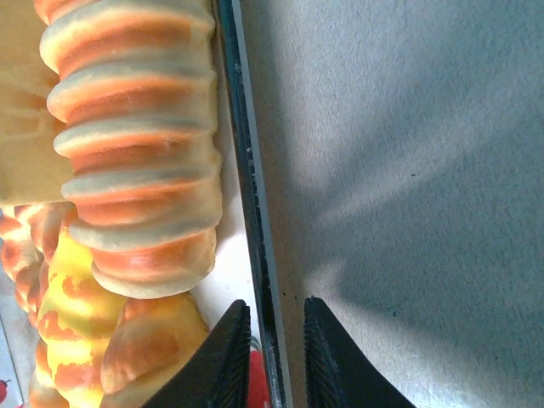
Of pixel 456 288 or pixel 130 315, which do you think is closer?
pixel 456 288

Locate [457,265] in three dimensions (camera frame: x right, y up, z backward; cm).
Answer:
(4.4, -1.5, -7.9)

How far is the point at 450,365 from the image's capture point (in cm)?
8.2

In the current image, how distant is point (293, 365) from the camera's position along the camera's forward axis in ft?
0.375

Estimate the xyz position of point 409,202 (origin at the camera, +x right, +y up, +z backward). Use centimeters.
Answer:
(3.5, 0.0, -8.4)

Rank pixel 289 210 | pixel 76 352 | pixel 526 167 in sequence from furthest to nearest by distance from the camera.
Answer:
1. pixel 76 352
2. pixel 289 210
3. pixel 526 167

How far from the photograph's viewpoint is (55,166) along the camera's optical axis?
0.145 metres

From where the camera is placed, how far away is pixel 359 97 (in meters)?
0.090

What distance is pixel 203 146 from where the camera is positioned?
0.105 metres

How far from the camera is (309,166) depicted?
103 mm

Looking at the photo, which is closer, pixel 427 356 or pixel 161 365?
pixel 427 356

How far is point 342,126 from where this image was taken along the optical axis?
94 millimetres

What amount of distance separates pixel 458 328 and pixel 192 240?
0.256ft

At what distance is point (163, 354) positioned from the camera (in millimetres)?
122

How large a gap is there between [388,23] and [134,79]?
0.069 meters

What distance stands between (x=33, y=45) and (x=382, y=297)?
0.166 metres

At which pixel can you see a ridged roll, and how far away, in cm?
[137, 144], 9.6 cm
